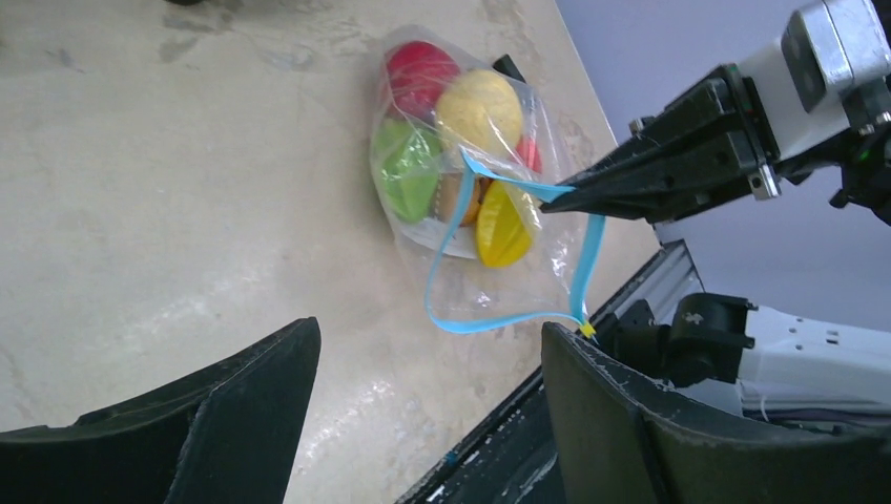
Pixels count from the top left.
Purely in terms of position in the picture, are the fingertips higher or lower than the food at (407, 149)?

lower

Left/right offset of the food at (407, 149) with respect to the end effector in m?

left 0.027 m

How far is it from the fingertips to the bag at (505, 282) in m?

0.334 m

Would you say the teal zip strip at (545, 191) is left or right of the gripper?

right

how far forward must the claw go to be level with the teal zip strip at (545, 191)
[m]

0.148 m

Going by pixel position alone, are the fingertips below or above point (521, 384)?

above

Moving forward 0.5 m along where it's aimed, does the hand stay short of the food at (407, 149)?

no

